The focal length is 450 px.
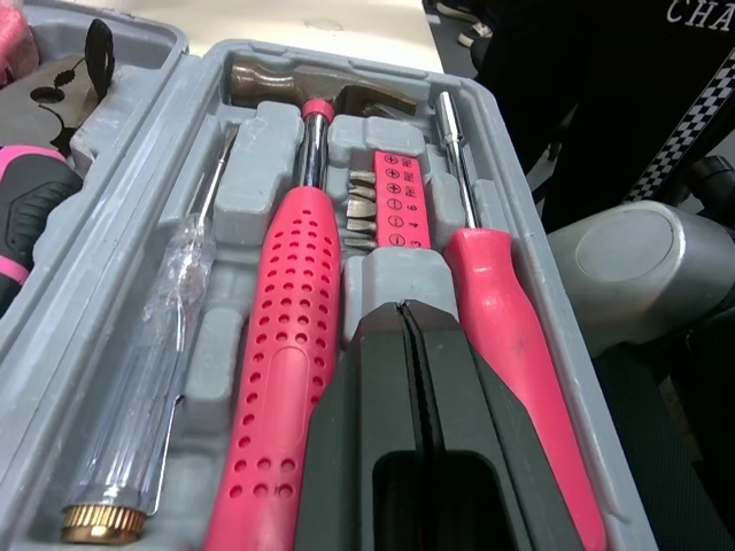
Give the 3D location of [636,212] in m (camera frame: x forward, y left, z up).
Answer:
(0.295, -0.178, 0.042)

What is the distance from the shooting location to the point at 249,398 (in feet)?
0.295

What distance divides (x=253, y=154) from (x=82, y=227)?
0.052m

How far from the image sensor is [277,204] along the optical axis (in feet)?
0.421

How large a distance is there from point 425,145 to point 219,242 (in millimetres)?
82

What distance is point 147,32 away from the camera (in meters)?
0.181

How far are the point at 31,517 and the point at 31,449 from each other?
10mm

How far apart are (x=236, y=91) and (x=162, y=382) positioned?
0.387ft

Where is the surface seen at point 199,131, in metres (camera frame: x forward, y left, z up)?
(0.136, 0.051, 0.044)

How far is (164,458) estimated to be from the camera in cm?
8.4

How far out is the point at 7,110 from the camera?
0.130 metres

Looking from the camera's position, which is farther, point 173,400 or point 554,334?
point 554,334

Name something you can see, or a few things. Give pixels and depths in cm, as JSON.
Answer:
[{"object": "hammer", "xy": [293, 300], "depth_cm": 10.2}, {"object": "red screwdriver", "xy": [507, 334], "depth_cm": 10.4}]

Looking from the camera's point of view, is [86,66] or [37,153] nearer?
[37,153]

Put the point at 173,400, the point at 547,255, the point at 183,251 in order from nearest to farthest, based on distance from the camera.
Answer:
the point at 173,400
the point at 183,251
the point at 547,255

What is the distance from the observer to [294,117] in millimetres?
153

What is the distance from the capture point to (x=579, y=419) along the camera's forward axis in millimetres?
101

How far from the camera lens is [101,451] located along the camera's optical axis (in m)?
0.081
